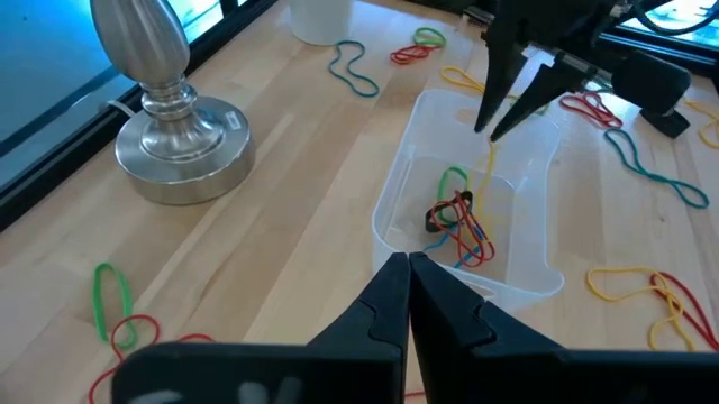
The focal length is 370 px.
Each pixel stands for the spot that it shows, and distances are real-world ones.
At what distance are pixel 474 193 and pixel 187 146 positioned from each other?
29.6cm

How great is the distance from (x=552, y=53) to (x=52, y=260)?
17.58 inches

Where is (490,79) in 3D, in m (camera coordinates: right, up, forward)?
(0.107, 0.107, 0.305)

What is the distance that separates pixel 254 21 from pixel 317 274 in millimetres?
451

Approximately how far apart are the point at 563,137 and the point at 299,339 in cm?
40.8

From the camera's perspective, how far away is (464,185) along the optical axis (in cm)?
40.2

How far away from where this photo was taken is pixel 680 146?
480 mm

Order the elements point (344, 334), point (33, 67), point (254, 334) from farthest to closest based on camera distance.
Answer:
point (33, 67), point (254, 334), point (344, 334)

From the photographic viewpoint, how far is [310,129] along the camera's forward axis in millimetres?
433

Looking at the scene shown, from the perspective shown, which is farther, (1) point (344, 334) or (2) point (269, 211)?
(2) point (269, 211)

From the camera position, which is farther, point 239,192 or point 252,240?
point 239,192

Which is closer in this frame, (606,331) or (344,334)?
(344,334)

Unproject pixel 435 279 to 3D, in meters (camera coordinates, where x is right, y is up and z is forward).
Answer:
(0.017, -0.017, 0.085)

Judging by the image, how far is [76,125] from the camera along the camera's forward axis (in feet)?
1.268

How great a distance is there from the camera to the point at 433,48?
572 mm

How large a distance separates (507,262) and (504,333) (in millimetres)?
311

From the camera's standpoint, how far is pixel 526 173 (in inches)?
15.97

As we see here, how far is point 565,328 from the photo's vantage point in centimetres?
31.3

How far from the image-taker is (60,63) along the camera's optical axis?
175.1 cm

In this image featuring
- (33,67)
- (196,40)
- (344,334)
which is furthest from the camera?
(33,67)

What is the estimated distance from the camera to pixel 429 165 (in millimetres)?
416

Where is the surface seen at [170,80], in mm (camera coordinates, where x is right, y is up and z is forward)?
(-159, 104, 299)

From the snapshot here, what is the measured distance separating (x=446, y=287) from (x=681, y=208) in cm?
48.0
